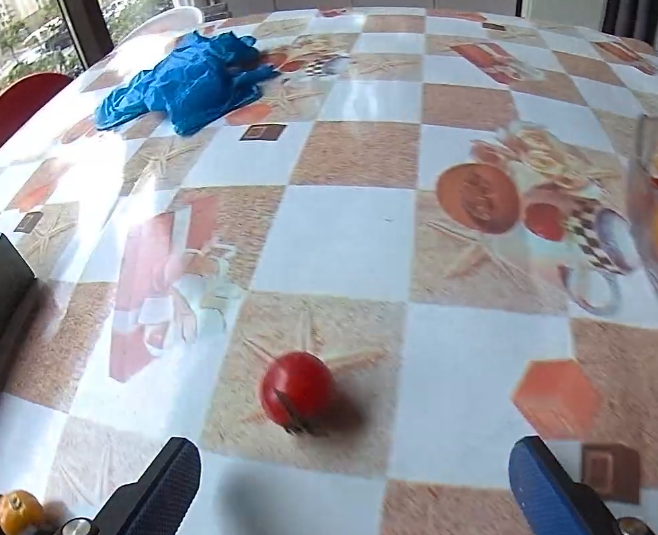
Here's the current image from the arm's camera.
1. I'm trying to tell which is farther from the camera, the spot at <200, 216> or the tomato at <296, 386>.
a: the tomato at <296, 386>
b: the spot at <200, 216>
b
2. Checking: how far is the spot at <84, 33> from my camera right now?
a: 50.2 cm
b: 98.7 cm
b
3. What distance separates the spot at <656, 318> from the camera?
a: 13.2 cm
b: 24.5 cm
a
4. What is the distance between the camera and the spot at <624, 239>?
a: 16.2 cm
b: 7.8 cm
a
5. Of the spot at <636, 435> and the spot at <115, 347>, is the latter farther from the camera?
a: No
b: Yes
b
